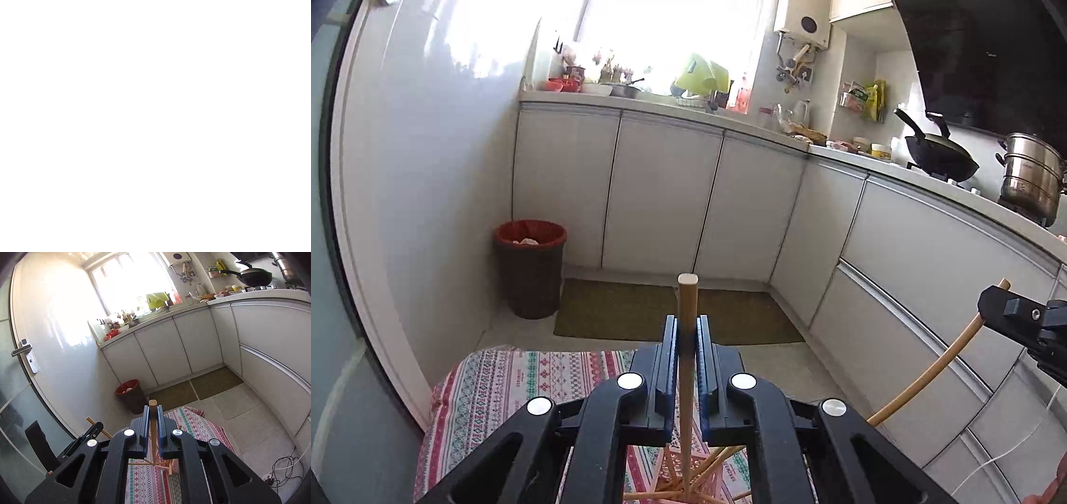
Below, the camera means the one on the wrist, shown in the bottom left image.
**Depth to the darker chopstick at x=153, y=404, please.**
11.8 cm

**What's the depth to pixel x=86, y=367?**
85.4 cm

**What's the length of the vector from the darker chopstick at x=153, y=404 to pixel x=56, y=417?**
52.2 cm

